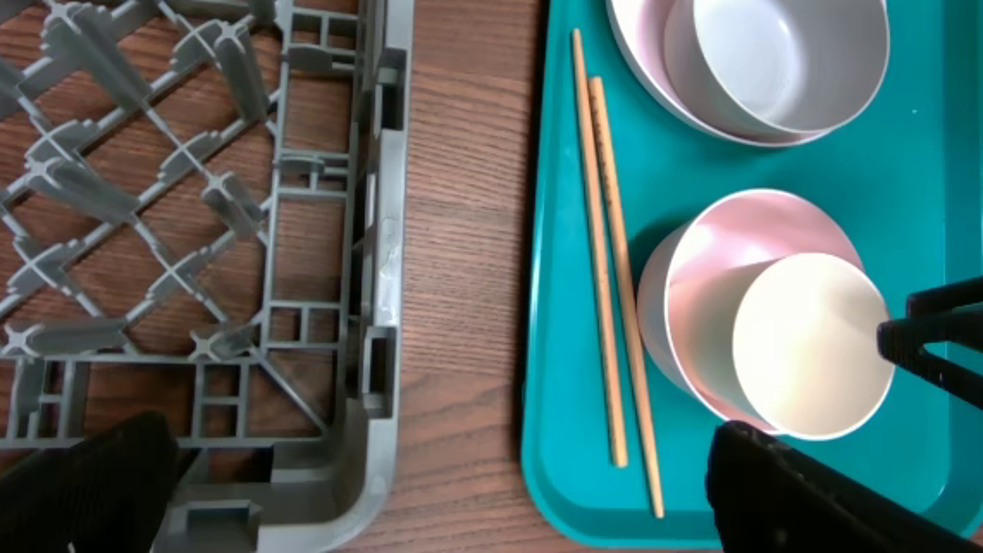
From the tips of the fingers, how far forward along the approach axis is the pink bowl at column 761, row 224? Use millimeters. Format: JSON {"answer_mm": 199}
Does the teal tray at column 892, row 173 lie closer than 600 millimeters to the tips of the claw? Format: JSON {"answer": true}
I need to center on the pink bowl at column 761, row 224. Shift left or right? Format: JSON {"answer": "right"}
